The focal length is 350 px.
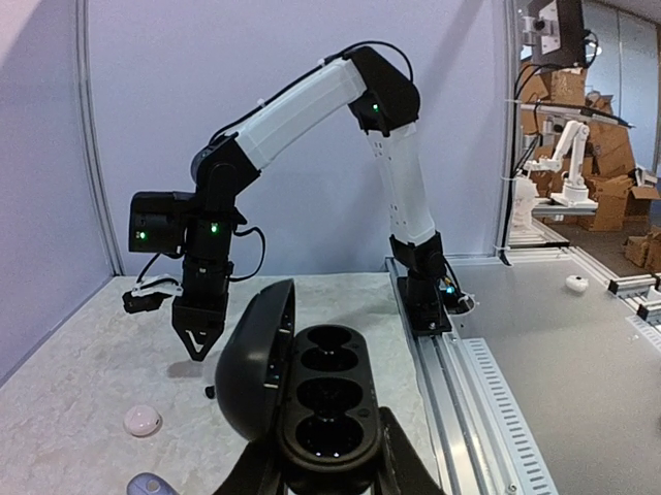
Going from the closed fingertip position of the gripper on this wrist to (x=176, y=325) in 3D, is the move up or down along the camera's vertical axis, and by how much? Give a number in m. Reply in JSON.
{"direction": "down", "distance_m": 0.050}

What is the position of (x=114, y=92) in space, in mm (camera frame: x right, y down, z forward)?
(-532, -375, 711)

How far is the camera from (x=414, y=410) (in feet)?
1.336

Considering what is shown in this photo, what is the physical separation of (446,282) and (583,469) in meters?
0.416

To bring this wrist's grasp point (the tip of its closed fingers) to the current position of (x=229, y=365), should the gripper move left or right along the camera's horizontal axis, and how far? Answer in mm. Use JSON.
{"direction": "left", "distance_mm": 24}

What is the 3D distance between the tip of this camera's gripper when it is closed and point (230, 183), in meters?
0.326

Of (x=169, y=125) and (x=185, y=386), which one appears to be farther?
(x=169, y=125)

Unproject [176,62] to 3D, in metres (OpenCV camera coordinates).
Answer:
(-0.349, -0.415, 0.686)

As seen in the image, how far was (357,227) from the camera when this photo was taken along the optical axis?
811mm

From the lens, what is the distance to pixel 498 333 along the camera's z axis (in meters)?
0.539

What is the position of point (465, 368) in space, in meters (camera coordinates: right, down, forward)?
(0.203, 0.186, 0.471)

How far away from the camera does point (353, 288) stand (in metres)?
0.724

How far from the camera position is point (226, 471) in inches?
12.93

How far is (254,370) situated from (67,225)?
0.860 metres

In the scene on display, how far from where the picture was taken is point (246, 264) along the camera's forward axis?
857mm

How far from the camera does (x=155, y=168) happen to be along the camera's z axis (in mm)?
780

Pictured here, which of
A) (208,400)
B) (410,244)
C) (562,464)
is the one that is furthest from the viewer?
(410,244)

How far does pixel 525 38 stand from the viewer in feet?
2.025

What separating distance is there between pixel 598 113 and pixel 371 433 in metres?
0.835

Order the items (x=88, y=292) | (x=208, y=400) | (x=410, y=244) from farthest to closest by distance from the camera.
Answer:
(x=88, y=292), (x=410, y=244), (x=208, y=400)

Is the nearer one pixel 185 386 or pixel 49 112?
pixel 185 386

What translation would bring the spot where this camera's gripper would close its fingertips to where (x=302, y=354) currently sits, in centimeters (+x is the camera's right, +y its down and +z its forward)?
(-0.8, -1.9, 0.9)

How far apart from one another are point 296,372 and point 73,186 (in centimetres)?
88.7

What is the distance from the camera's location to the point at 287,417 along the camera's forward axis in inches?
3.08

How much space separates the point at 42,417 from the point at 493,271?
36.19 inches

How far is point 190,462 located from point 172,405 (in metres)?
0.106
